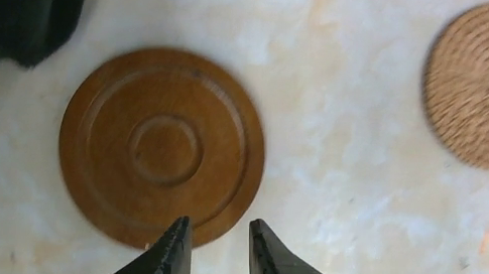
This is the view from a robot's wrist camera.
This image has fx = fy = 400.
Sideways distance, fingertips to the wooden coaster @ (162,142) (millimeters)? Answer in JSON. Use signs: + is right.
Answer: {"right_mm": -31}
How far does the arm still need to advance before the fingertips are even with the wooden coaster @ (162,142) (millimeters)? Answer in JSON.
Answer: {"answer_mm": 71}
